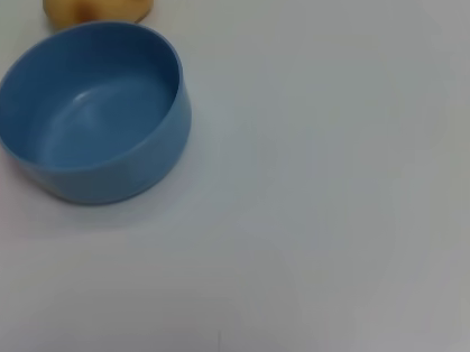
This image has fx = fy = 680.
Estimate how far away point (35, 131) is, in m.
0.435
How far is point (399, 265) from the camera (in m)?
0.381
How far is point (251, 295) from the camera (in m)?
0.375
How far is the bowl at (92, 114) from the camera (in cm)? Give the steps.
Real size ~ 11.9 cm
Opposite edges: (70, 29), (113, 202)
Size in pixels = sqrt((113 - 70)**2 + (202 - 29)**2) = 178 px
Depth = focal length * real size / size in pixels = 680 * 11.9 / 178 = 45.5 cm
